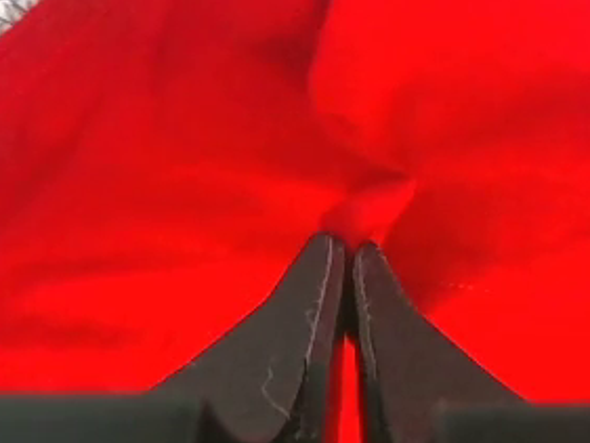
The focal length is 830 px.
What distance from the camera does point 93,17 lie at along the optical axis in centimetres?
17.9

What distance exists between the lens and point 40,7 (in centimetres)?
17.7

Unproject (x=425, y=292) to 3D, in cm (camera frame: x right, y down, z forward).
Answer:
(3.6, 1.9, 22.7)

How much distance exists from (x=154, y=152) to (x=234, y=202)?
23 mm

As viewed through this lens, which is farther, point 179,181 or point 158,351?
point 158,351

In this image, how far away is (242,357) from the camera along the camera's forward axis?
0.090 m

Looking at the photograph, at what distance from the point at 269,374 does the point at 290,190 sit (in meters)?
0.121

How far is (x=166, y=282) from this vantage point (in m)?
0.213

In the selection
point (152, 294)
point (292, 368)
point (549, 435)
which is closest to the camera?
point (549, 435)

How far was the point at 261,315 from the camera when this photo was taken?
0.341 ft

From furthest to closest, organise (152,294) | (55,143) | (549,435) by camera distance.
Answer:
1. (152,294)
2. (55,143)
3. (549,435)

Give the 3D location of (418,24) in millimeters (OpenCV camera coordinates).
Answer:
(29, -46, 188)

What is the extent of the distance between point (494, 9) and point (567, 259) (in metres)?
0.078

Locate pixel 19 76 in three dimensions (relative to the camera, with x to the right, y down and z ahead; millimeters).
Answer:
(-61, -32, 184)

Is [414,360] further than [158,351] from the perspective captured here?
No

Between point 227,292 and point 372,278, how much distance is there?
0.103 meters

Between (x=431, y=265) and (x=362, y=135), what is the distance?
45 millimetres

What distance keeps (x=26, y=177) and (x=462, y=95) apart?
0.106 meters

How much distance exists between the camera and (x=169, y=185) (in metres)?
0.200

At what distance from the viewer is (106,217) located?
20.2cm

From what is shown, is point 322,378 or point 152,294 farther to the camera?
point 152,294

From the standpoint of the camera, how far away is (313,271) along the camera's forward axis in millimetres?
122

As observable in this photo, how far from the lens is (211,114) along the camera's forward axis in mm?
193
